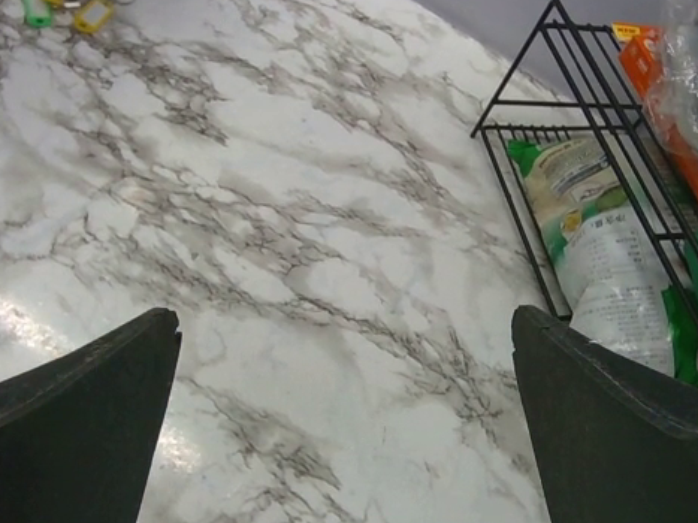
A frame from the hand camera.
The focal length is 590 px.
Prompt: How far is the spot at pixel column 528, row 269 from the spot at pixel column 32, row 402, in cm? Roughly is fine. Say it as you would aloud.
Response: Forty-eight centimetres.

Prompt: What's the straight distance from the spot at pixel column 634, row 3 over to the spot at pixel column 8, row 498, in cm? Roughly is fine. Say it as you would aloud.
Response: Sixty-five centimetres.

Prompt: please estimate depth for the spot at pixel column 8, row 498
Measure in cm. Roughly is fine. Say it as you would aloud.
Response: Eight centimetres.

Prompt: Please report the distance between the lens and the spot at pixel column 634, row 3. Measure in cm. Roughly is fine. Say it as you would aloud.
Response: Fifty-six centimetres.

